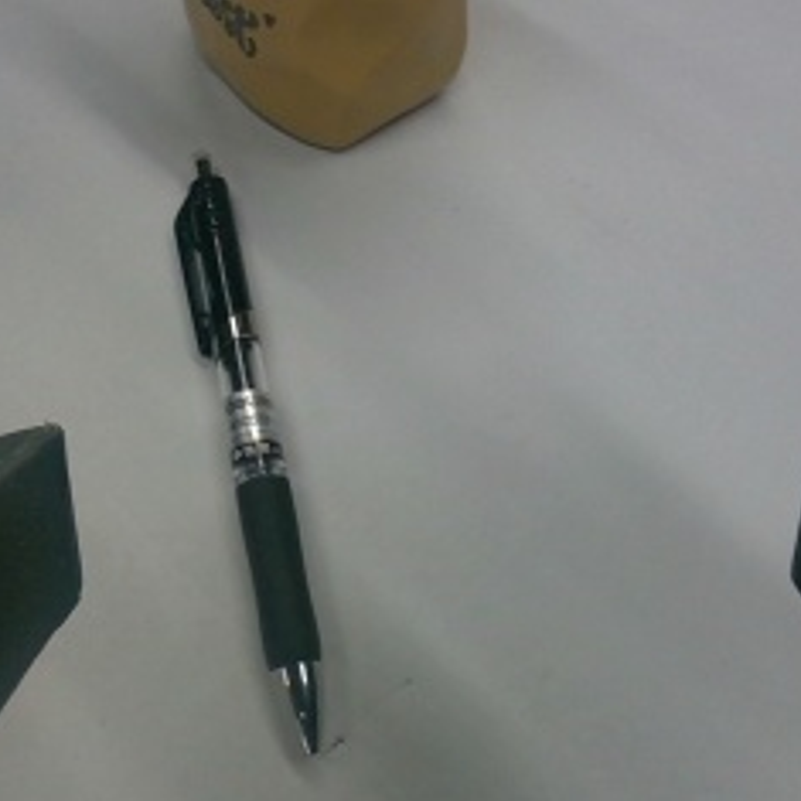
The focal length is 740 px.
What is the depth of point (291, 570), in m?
0.148
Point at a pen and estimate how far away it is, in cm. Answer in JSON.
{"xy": [223, 311], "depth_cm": 17.6}
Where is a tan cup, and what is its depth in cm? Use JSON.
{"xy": [332, 59], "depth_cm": 18.2}
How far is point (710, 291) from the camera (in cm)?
19.4
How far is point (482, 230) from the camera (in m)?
0.200
